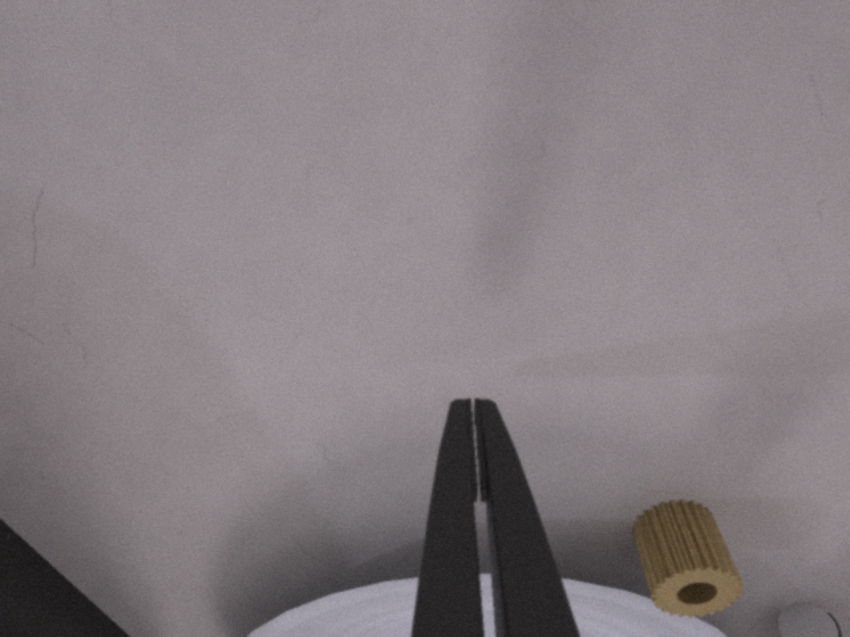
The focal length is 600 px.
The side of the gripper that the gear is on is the right.
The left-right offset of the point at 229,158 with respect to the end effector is 0.053 metres left.
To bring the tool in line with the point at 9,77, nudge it left.
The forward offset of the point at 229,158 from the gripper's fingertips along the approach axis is 0.012 metres.
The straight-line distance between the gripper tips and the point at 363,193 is 0.057 metres.
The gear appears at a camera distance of 0.166 metres.
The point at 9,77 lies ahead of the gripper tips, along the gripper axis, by 0.012 metres.
